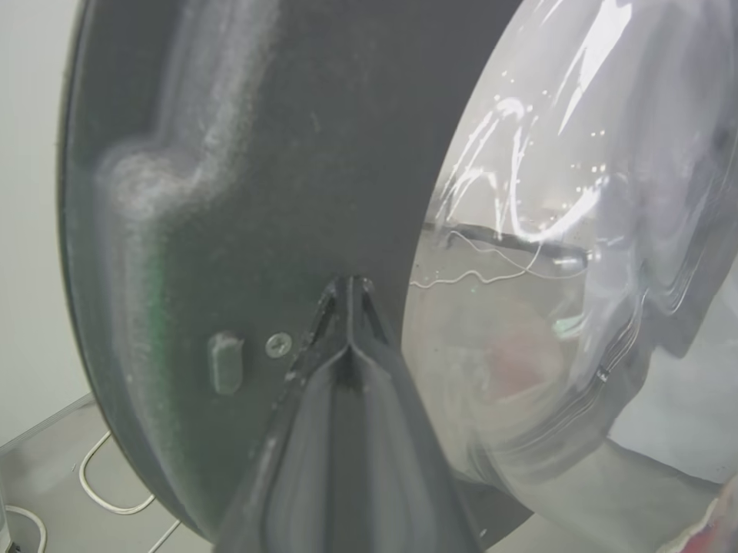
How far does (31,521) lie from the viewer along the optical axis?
1.990 ft

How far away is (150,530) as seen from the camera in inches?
22.97

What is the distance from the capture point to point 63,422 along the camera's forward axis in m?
0.809

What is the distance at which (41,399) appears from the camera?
0.737 m
